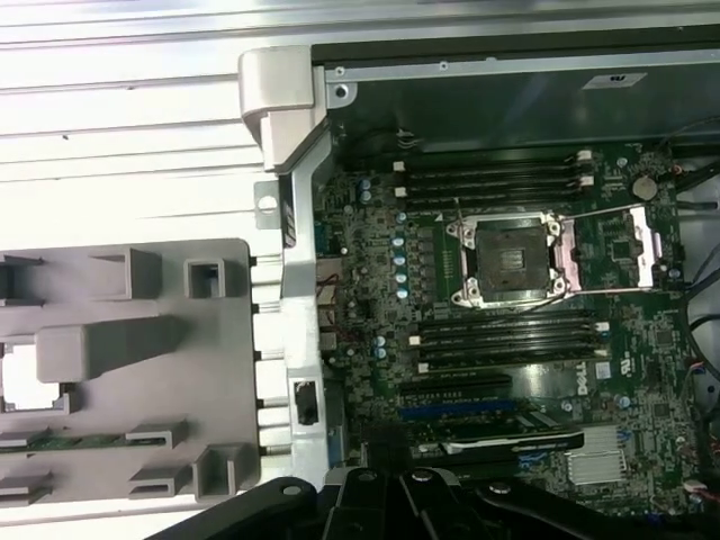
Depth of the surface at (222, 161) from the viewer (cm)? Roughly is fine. roughly 38 centimetres
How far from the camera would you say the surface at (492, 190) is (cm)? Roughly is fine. roughly 36 centimetres
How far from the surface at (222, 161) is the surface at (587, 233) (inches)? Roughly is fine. roughly 12 inches
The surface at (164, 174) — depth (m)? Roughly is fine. roughly 0.38 metres
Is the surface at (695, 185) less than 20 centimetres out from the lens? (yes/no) no
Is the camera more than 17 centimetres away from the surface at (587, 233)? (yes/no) yes
